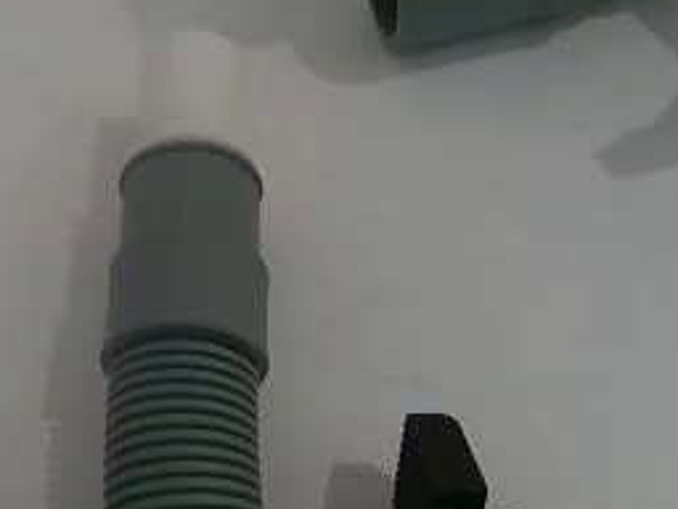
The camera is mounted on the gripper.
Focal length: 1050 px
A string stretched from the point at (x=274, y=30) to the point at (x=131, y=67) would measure 0.029 m.
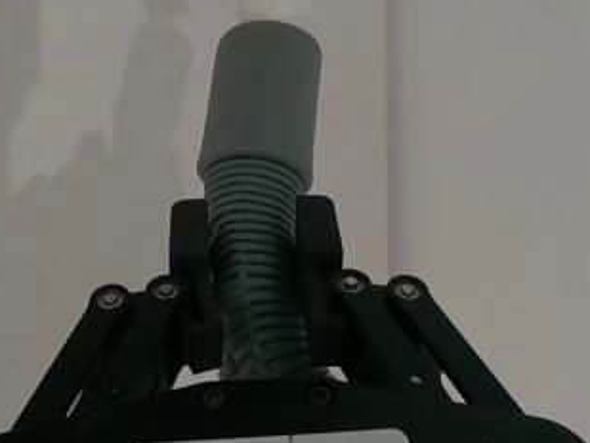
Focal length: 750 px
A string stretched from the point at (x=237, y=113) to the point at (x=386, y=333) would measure 0.058 m.
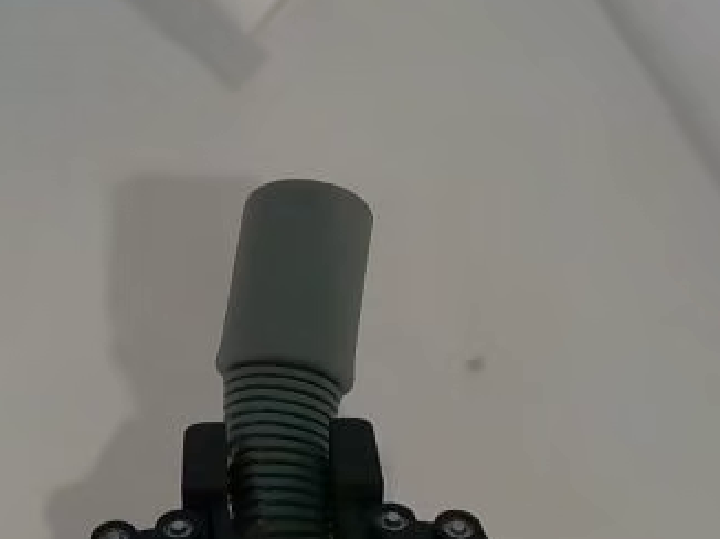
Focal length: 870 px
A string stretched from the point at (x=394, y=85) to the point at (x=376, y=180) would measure 0.035 m.
